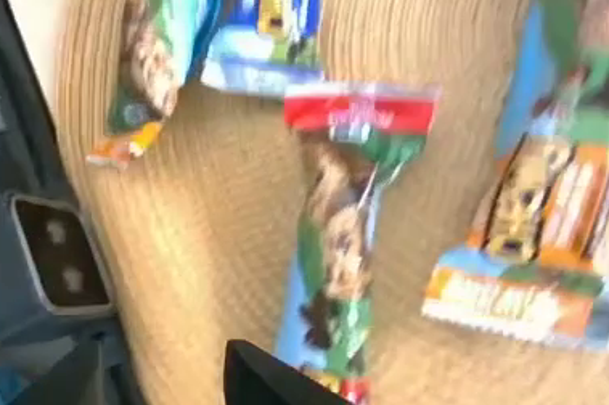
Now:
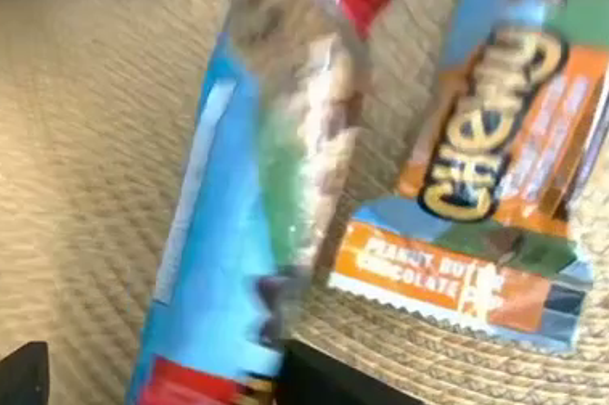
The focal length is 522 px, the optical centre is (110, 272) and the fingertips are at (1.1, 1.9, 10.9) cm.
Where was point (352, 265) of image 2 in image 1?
[439, 296]
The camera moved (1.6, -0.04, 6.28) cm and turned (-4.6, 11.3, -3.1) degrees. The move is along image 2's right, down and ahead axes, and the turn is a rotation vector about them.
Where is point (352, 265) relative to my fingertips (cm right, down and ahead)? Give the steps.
Same point in image 1: (439, 296)
Lens distortion: small
With the camera's turn undone = (439, 296) rotated by (4.6, -11.3, 3.1) degrees = (309, 267)
Disparity in x = 309 - 352 = -43 px
Pixels from centre = 309 - 110 = 199 px
Depth = (focal length * move right - pixels from centre * move ahead) / disparity = (522 * 1.6 - 199 * 6.28) / (-43) = (835.2 - 1249.72) / (-43) = -414.52 / (-43) = 9.6 cm
Right of the camera = (x - centre x) * depth / focal length = (352 - 110) * 9.6 / 522 = 4.5 cm
Down from the camera = (y - centre y) * depth / focal length = (265 - 272) * 9.6 / 522 = -0.1 cm
Offset = (right, down, depth) - fingertips = (4.5, -0.1, 9.6) - (1.1, 1.9, 10.9) = (3.4, -2.0, -1.3) cm
Would the fingertips close on that exact spot? no
